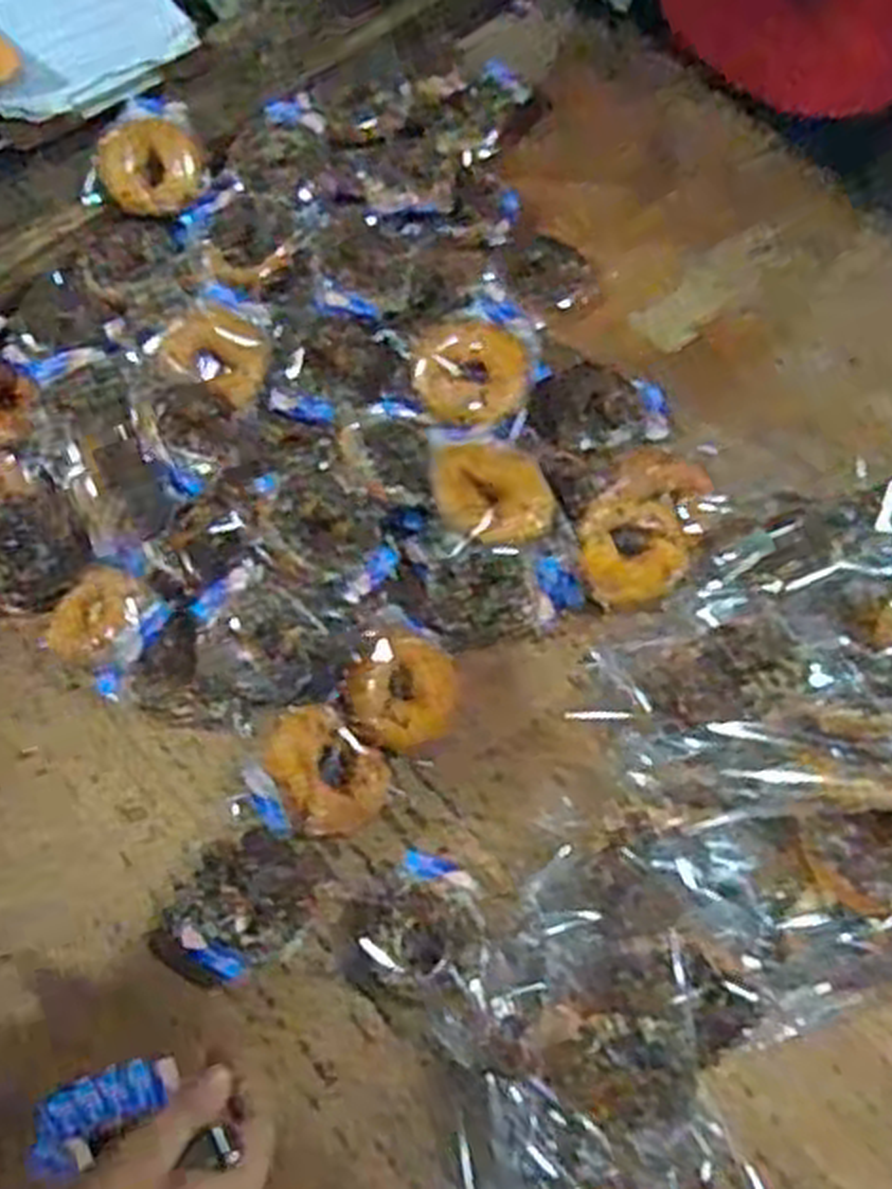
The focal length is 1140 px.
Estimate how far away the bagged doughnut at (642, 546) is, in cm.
90.7
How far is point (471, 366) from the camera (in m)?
0.927
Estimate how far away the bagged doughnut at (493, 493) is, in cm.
88.9
